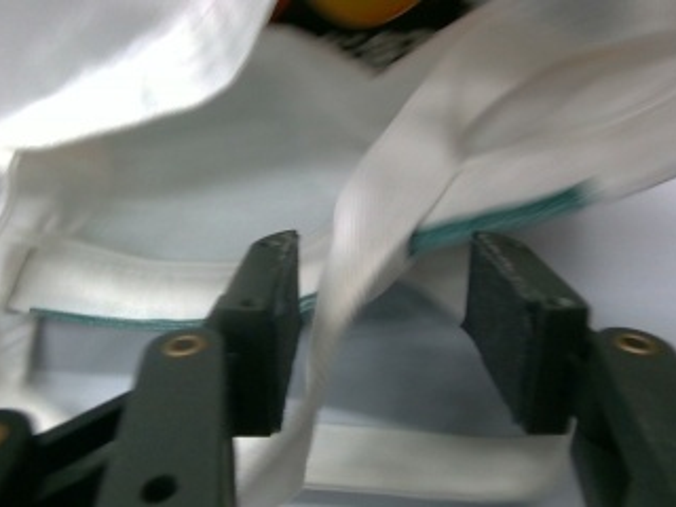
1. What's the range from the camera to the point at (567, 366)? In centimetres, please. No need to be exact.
7 cm.
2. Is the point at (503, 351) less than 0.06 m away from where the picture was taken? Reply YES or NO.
NO.
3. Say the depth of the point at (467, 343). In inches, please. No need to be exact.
7 in.
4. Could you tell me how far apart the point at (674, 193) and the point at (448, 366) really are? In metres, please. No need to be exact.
0.14 m.
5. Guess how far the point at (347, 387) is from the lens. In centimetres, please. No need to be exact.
18 cm.
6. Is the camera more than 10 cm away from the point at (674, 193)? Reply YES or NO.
YES.
